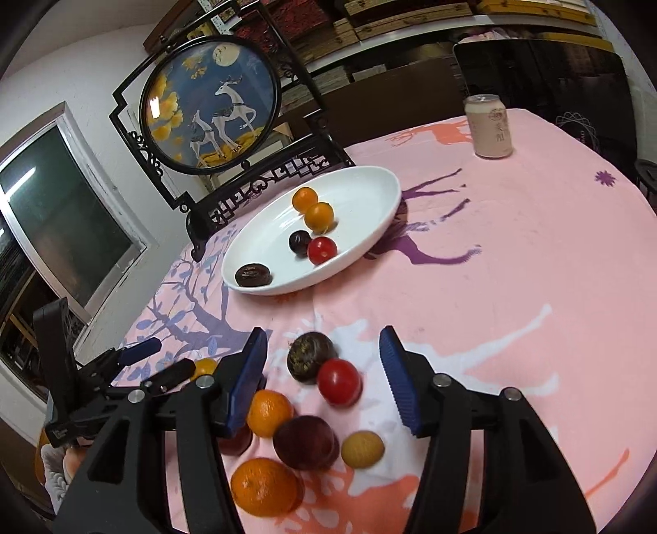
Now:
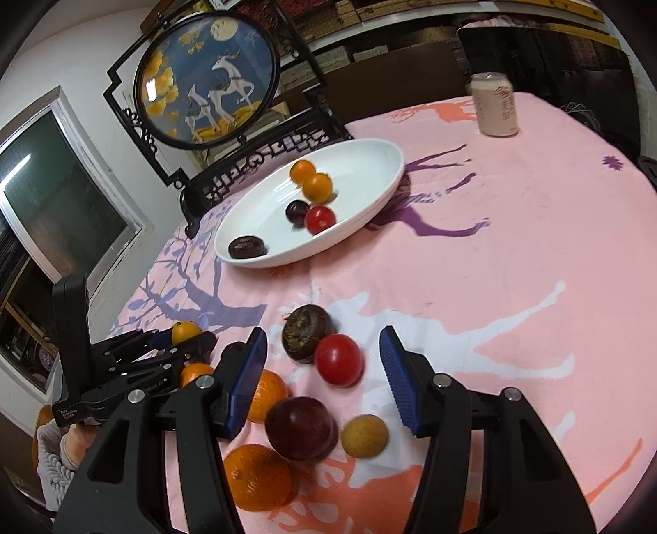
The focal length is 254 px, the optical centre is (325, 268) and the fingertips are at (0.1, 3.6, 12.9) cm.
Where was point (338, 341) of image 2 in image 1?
[338, 364]
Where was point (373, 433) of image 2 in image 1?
[370, 447]
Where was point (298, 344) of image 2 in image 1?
[302, 368]
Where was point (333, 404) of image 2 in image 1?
[334, 421]
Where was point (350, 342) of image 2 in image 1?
[349, 366]
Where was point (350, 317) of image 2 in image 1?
[350, 342]
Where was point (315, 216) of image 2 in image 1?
[318, 247]
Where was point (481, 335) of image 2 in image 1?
[470, 357]
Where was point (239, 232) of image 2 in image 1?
[245, 260]
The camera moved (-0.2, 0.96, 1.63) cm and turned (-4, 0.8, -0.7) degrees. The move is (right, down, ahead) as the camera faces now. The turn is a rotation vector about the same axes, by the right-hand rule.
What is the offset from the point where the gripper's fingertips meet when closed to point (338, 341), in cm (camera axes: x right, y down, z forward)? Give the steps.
In image 1: (338, 364)
Lens distortion: small
With the camera's turn undone = (338, 364) rotated by (4, -0.8, 0.7) degrees = (333, 344)
Disparity in x = 333 − 338 = -5 px, too small to triangulate
Depth ≈ 14.5 cm
Right of the camera = (x − centre x) × depth / focal length = (338 − 325) × 14.5 / 254 = 0.7 cm
Down from the camera = (y − centre y) × depth / focal length = (341 − 268) × 14.5 / 254 = 4.2 cm
From the fingertips = (right, down, depth) − fingertips = (0.7, 4.2, 14.5) − (0.1, 3.6, 12.9) = (0.6, 0.6, 1.6) cm
Between the fingers? maybe
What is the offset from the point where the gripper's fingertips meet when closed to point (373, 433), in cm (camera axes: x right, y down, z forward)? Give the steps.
In image 1: (370, 447)
Lens distortion: too large to triangulate
Depth ≈ 10.4 cm
Right of the camera ≈ 2.4 cm
Down from the camera ≈ 8.2 cm
From the fingertips = (right, down, depth) − fingertips = (2.4, 8.2, 10.4) − (0.1, 3.6, 12.9) = (2.3, 4.6, -2.5) cm
Between the fingers? no
